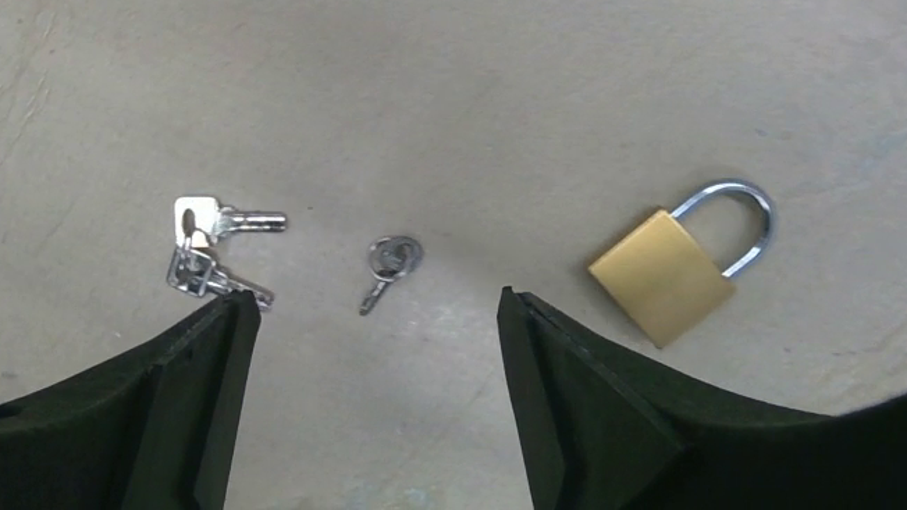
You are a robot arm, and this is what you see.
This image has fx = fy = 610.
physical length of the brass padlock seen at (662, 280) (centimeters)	5.8
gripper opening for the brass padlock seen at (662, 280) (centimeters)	3.5
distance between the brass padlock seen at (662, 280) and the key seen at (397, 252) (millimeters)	87
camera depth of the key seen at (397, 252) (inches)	8.4
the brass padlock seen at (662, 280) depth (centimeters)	19.1
